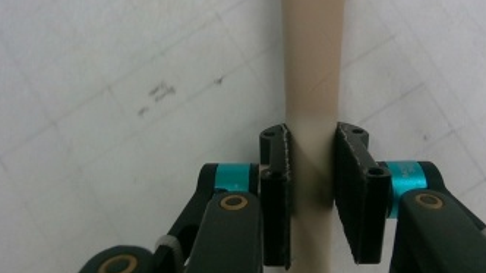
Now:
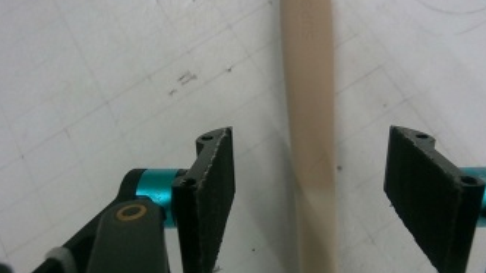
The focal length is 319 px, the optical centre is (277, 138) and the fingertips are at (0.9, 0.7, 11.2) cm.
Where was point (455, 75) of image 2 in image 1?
out of view
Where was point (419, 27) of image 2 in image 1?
[478, 28]
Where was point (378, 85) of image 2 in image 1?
[418, 110]
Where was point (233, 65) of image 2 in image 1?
[224, 74]
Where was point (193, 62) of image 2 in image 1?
[170, 68]
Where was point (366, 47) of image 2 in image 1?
[406, 55]
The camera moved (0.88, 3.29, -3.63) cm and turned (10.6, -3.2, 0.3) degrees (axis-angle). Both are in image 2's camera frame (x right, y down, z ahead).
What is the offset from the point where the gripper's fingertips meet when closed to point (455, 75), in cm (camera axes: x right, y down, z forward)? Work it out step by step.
Same point in image 1: out of view, so can't triangulate
Depth ≈ 13.6 cm
Right of the camera = (x − centre x) × depth ÷ focal length = (455 − 277) × 13.6 ÷ 319 = 7.6 cm
Down from the camera = (y − centre y) × depth ÷ focal length = (75 − 138) × 13.6 ÷ 319 = -2.7 cm
From the fingertips = (right, down, depth) − fingertips = (7.6, -2.7, 13.6) − (0.9, 0.7, 11.2) = (6.7, -3.4, 2.4) cm
Between the fingers? no
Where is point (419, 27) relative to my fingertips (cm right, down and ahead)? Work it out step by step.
Same point in image 1: (478, 28)
Lens distortion: small
Without the rotation = (478, 28) rotated by (-10.6, 3.2, -0.3) degrees = (493, 87)
Shift in x = 493 − 419 = 74 px
Pixels from centre = 493 − 277 = 216 px
Depth = (focal length × move right − pixels from centre × move ahead) ÷ shift = (319 × 0.88 − 216 × (-3.63)) ÷ 74 = (280.72 − (-784.08)) ÷ 74 = 1064.8 ÷ 74 = 14.4 cm
Right of the camera = (x − centre x) × depth ÷ focal length = (419 − 277) × 14.4 ÷ 319 = 6.4 cm
Down from the camera = (y − centre y) × depth ÷ focal length = (27 − 138) × 14.4 ÷ 319 = -5.0 cm
From the fingertips = (right, down, depth) − fingertips = (6.4, -5.0, 14.4) − (0.9, 0.7, 11.2) = (5.5, -5.7, 3.2) cm
Between the fingers? no
